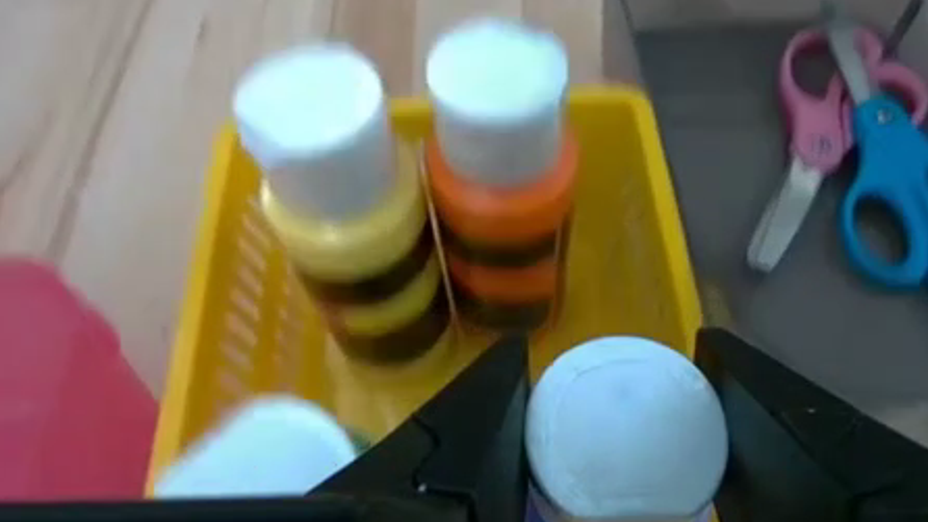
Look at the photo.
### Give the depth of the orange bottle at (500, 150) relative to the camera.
0.13 metres

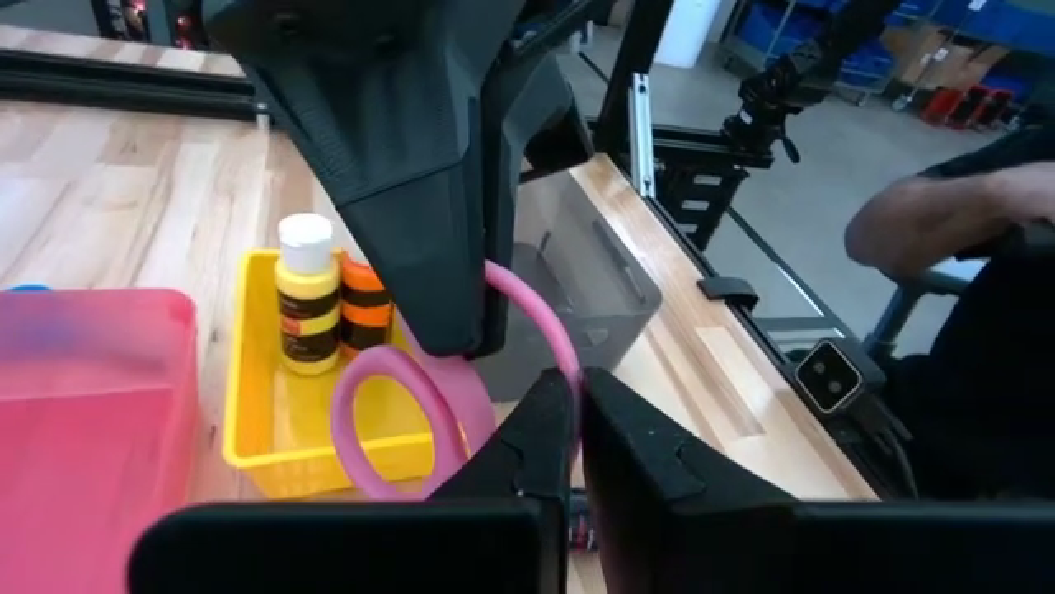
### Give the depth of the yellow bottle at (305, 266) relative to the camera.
0.29 metres

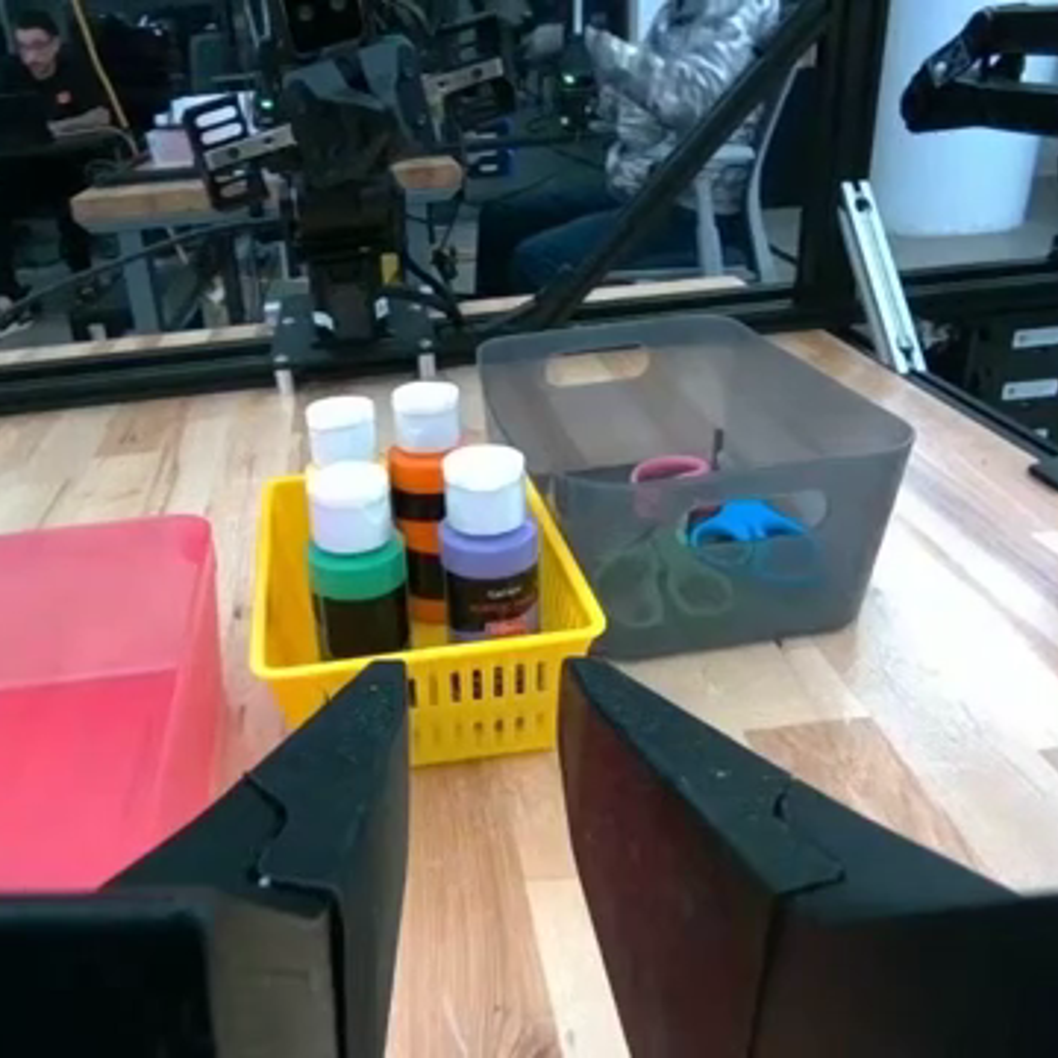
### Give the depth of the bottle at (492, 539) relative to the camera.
0.31 metres

